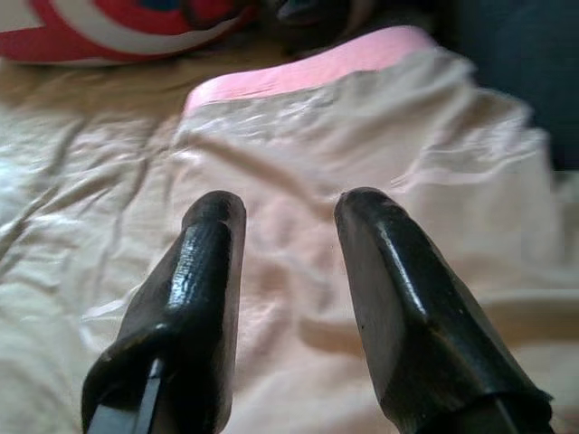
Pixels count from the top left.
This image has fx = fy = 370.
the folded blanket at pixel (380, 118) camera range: 36.1 centimetres
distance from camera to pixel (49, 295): 43.8 centimetres
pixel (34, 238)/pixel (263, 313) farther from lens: pixel (34, 238)
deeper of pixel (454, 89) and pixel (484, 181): pixel (454, 89)
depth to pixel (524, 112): 30.8 centimetres
